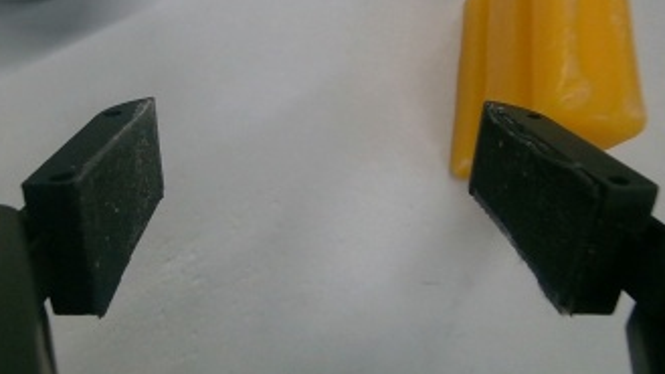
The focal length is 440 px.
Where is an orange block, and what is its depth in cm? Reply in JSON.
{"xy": [548, 59], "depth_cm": 14.3}
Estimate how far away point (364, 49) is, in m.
0.212
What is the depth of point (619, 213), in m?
0.070
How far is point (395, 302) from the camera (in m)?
0.166
